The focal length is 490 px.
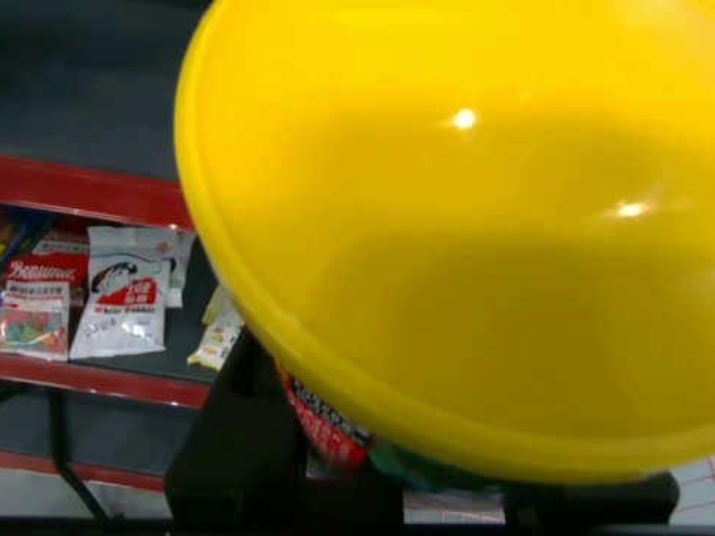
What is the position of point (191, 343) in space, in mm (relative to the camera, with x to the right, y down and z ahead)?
(-259, 117, 756)

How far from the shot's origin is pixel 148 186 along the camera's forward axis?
394mm

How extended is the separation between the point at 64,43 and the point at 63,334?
0.43 meters

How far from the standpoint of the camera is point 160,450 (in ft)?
3.36

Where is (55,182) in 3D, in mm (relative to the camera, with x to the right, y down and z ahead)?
(-248, -70, 398)

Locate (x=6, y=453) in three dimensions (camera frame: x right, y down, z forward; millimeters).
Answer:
(-740, 391, 1021)

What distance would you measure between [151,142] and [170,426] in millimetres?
808

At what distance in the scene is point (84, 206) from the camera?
404 mm

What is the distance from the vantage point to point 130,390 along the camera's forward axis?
28.71 inches

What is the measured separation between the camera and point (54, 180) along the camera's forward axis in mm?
397

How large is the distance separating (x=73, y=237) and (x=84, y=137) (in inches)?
18.89

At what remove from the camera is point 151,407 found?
1.07 metres

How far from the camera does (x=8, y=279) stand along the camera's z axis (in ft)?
2.48

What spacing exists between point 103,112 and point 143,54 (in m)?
0.11

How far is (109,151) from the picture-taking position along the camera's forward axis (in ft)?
1.34

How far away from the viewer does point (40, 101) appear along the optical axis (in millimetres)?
443

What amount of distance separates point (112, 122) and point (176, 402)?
45.2cm
